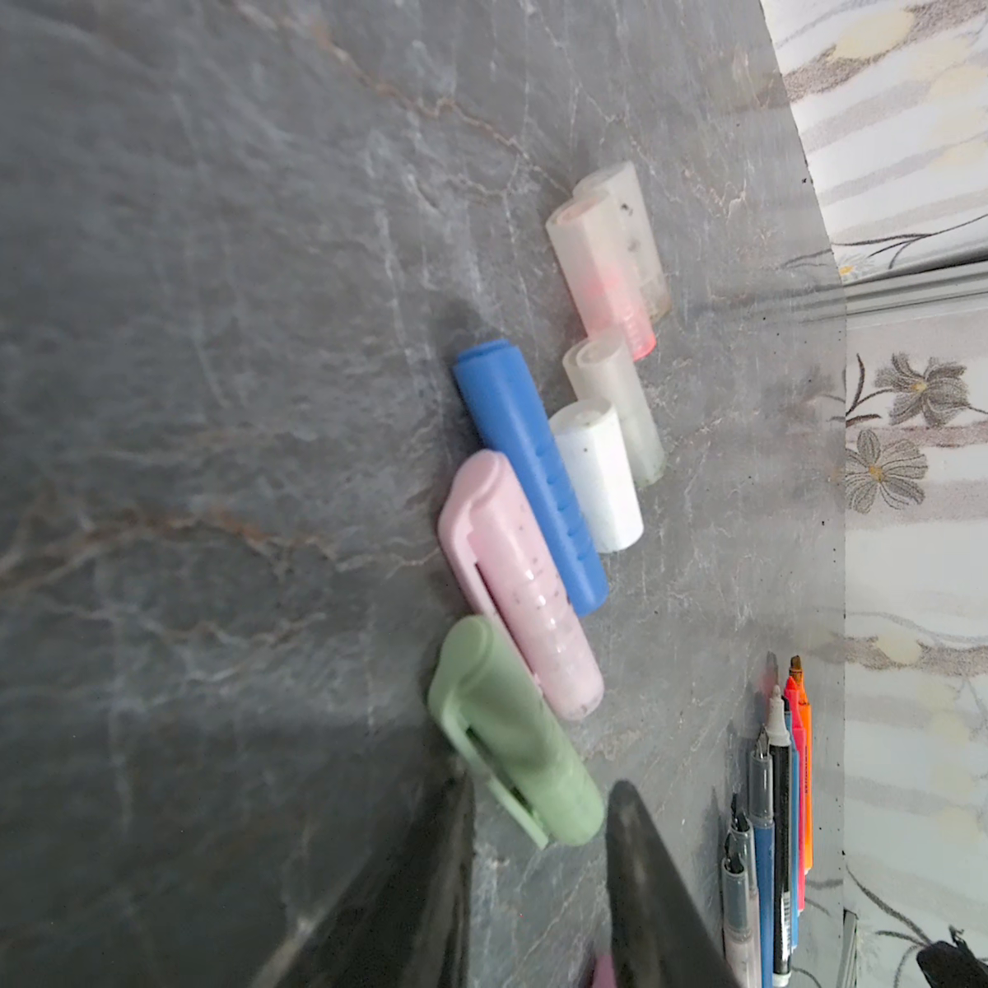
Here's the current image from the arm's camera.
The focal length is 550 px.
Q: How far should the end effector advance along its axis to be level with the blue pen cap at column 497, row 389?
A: About 2.8 centimeters.
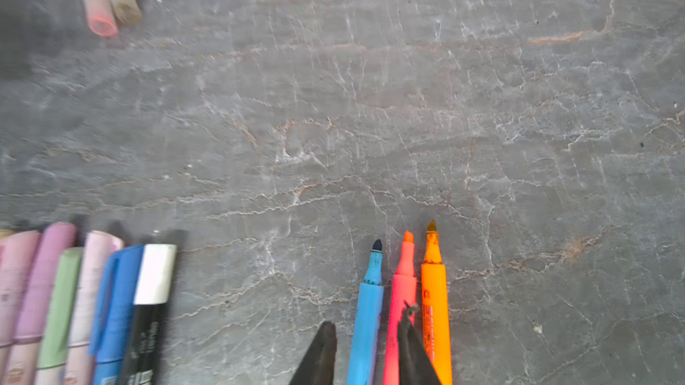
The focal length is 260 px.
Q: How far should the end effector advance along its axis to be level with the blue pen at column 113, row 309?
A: About 4.0 centimeters.
